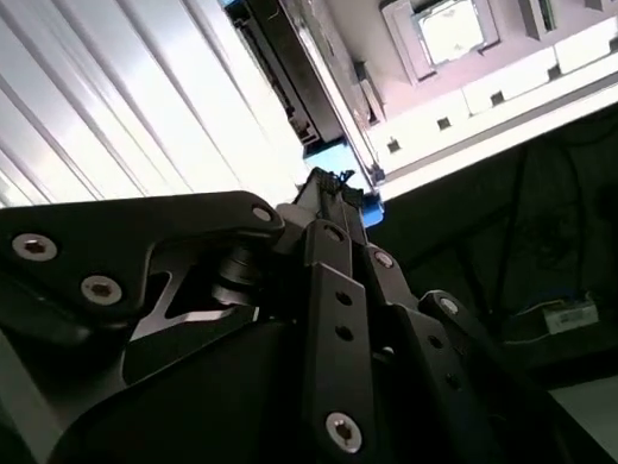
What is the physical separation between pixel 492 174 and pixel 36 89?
44.71 inches

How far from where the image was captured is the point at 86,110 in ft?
1.157

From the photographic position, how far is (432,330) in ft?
0.326

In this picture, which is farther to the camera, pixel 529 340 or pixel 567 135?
pixel 529 340

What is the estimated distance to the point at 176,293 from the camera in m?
0.103

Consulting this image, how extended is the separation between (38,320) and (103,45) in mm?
316

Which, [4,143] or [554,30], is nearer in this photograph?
[554,30]

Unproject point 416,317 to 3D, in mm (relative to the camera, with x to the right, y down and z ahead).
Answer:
(23, 18, 101)

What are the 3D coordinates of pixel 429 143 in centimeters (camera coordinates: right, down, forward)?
(9.1, -6.7, 35.8)

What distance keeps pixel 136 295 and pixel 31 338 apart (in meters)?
0.016

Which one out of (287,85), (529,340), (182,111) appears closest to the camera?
(287,85)

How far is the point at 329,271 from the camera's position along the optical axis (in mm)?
101

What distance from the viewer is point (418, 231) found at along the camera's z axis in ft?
4.416

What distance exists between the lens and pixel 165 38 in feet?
1.061

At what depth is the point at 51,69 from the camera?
0.337 m

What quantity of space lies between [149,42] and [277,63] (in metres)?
0.187

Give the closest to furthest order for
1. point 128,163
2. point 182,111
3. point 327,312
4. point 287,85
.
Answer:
1. point 327,312
2. point 287,85
3. point 182,111
4. point 128,163

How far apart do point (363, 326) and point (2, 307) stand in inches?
2.39

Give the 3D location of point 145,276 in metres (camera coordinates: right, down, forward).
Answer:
(-0.028, 0.008, 0.079)

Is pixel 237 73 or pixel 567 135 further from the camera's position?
pixel 567 135

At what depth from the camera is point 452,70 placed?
31.9 cm

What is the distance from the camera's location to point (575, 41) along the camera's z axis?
12.43 inches
